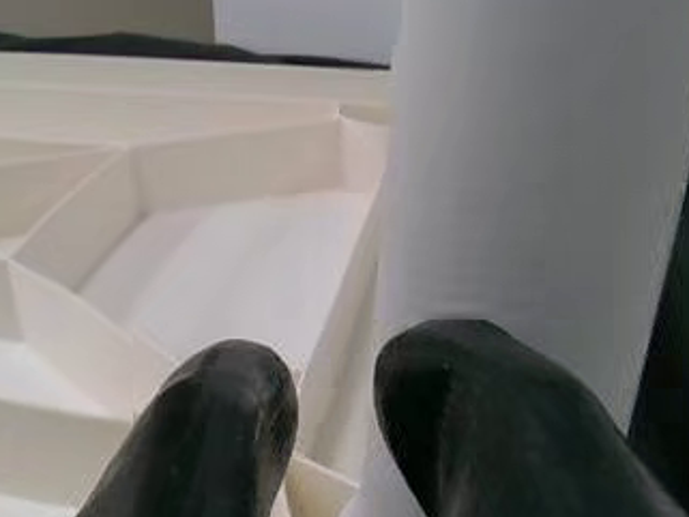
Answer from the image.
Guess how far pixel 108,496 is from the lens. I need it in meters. 0.068 m from the camera.
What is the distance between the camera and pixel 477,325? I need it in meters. It's about 0.096 m away.
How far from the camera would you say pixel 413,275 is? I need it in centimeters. Estimated at 10.1 cm.
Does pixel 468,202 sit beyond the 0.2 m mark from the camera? no
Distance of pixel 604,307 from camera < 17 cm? yes
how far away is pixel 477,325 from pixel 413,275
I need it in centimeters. Estimated: 1.0 cm.
